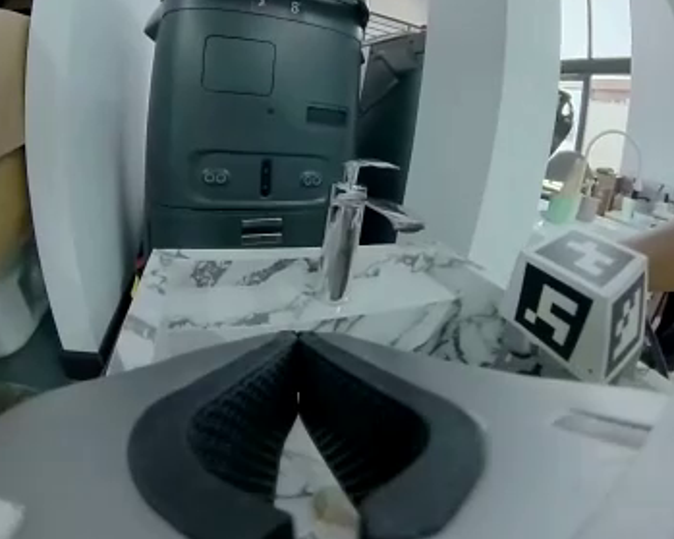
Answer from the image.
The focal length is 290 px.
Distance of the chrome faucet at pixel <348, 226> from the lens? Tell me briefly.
About 331 mm.
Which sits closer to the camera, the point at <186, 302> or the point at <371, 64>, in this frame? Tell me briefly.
The point at <186, 302>.
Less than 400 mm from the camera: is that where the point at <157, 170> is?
Nope.
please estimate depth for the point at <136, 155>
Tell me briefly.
Depth: 810 mm.
